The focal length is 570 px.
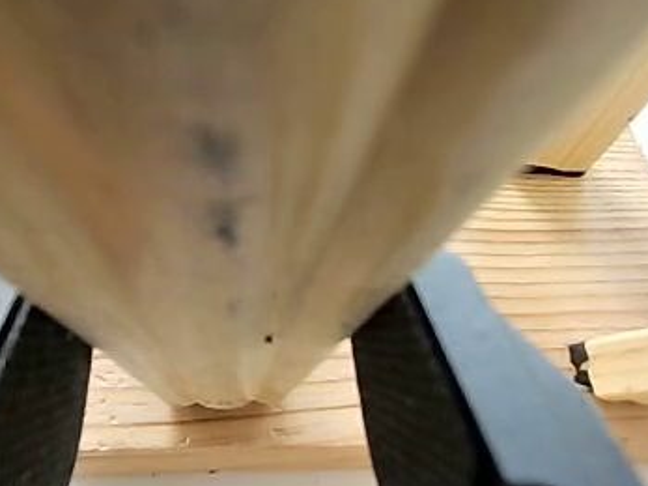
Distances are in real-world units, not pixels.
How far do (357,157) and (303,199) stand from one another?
0.034 feet

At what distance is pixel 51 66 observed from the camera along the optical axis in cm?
3.2

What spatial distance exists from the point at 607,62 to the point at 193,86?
2.9 centimetres

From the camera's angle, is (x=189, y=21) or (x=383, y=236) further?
(x=383, y=236)

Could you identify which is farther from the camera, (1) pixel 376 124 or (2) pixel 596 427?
(2) pixel 596 427

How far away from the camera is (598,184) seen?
0.816 ft

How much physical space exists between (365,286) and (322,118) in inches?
1.29

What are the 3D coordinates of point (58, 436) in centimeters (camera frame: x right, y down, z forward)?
(-3.6, 2.6, 7.4)

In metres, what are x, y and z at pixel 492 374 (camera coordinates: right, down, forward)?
(0.017, 0.014, 0.065)

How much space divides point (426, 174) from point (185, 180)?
2.1 centimetres

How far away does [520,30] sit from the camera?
0.114 feet

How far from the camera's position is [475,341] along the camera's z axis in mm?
68

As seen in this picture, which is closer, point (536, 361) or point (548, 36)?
point (548, 36)

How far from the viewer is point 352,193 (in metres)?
0.051

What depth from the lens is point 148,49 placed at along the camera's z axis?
3.2cm

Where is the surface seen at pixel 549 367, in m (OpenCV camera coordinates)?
(0.025, 0.014, 0.070)

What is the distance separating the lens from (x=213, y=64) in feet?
0.112

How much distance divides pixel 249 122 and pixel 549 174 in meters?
0.227

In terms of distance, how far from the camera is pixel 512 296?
0.211 m

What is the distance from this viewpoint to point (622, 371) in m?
0.188
